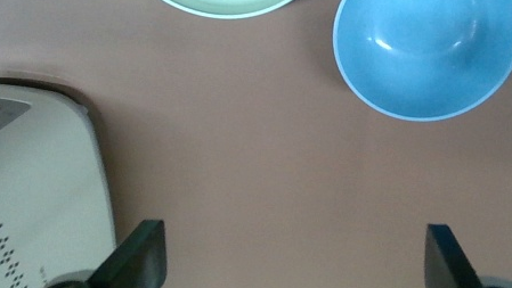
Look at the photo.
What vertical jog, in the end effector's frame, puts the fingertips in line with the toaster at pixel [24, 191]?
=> It's 4.2 cm down in the gripper's frame.
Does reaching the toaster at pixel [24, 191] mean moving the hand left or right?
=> Left, no doubt.
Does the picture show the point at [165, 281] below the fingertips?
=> Yes.
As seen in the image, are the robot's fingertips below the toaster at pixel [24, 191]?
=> Yes.
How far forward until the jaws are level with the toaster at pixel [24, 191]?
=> About 17.9 cm, forward only.
